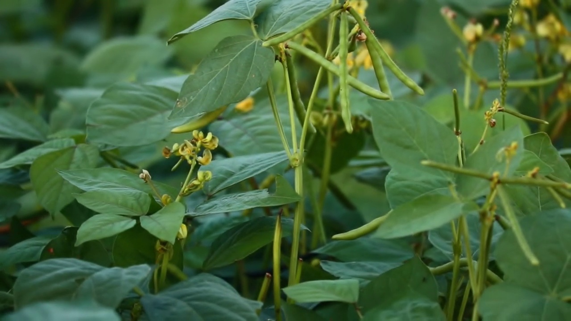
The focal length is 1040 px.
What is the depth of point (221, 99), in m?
0.79
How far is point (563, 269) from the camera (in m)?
0.72
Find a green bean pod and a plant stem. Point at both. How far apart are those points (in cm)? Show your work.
Green bean pod: at (344, 72), depth ≈ 77.9 cm
Plant stem: at (278, 118), depth ≈ 83.1 cm
Gap in the image plane ≈ 5.9 cm
Depth gap = 83.1 - 77.9 = 5.2 cm
Total distance = sqrt(gap in the image plane^2 + depth gap^2) = sqrt(5.9^2 + 5.2^2) = 7.9 cm
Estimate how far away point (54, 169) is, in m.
0.89
